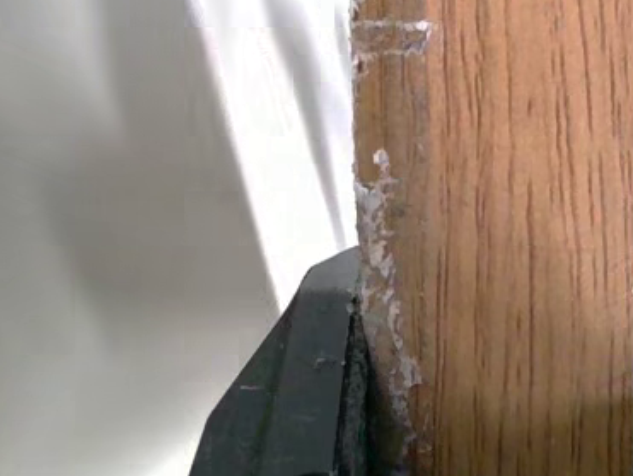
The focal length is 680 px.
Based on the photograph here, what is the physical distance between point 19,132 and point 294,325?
0.073 m

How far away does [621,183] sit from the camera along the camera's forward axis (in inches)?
2.40

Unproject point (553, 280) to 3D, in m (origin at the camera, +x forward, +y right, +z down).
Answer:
(0.062, 0.023, 0.004)

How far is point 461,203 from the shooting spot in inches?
2.50

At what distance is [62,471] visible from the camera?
11.6 centimetres

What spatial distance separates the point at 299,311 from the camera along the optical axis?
0.077m

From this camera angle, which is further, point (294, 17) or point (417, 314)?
point (294, 17)

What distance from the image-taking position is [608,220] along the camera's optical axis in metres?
0.061

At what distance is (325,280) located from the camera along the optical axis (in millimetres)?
82

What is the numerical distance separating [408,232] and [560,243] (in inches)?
0.57

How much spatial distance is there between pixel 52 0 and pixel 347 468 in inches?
4.40

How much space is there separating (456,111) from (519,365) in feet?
0.083

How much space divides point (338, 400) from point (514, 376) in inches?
0.67

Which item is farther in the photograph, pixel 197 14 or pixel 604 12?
pixel 197 14

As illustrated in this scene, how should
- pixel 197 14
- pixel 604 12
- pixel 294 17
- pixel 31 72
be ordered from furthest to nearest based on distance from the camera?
1. pixel 294 17
2. pixel 197 14
3. pixel 31 72
4. pixel 604 12

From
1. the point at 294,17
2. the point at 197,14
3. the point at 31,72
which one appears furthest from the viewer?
the point at 294,17

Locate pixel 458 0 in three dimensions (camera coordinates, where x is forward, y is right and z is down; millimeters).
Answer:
(63, 14, -23)

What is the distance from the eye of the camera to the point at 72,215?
5.06 inches

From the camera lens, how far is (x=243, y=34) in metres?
0.193

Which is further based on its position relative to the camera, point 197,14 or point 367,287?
point 197,14

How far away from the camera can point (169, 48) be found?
163mm

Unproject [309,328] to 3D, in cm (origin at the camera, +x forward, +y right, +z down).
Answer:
(7.5, -0.1, 1.0)
